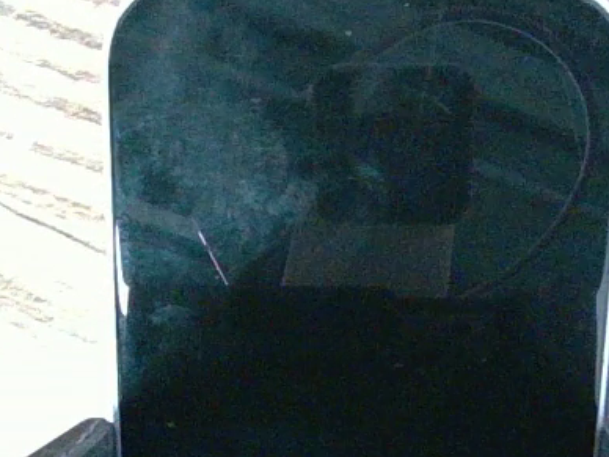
Q: What is the distance between the camera and point (451, 456)?
A: 8.8 cm B: 5.3 cm C: 14.4 cm
A: A
Q: What's the camera depth reading for point (175, 107)?
A: 18.7 cm B: 8.6 cm
A: B
Q: Please tell me the depth of point (495, 427) as seen from the camera.
A: 4.9 cm B: 8.7 cm C: 15.3 cm
A: B
Q: Depth reading at point (485, 35)?
A: 81.0 cm B: 17.6 cm C: 8.2 cm D: 37.8 cm
A: C
